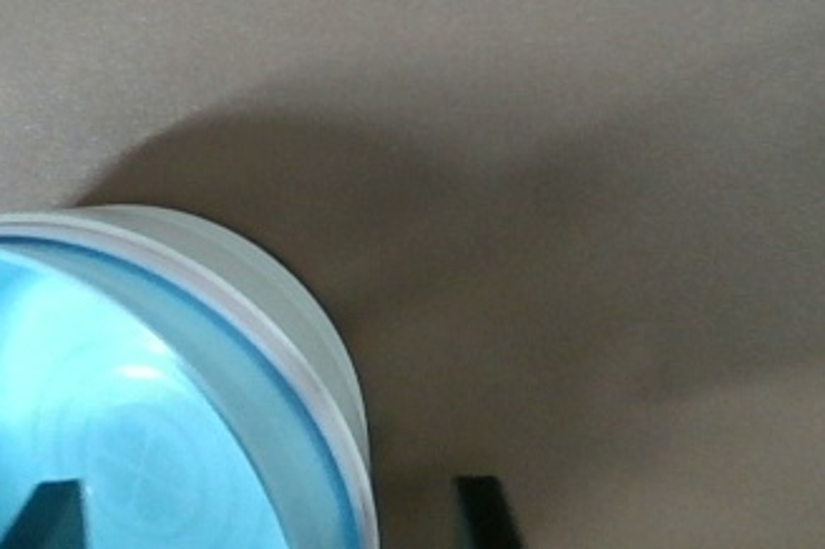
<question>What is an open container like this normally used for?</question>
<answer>It is normally used for holding things such as food or liquid.</answer>
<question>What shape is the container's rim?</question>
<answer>The visible part of the rim is curved, as if round.</answer>
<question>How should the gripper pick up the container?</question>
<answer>Pinch its rim gently</answer>
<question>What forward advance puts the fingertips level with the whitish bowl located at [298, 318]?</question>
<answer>About 28mm.</answer>
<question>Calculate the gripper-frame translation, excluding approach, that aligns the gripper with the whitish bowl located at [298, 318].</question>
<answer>Right 4mm, then up 28mm.</answer>
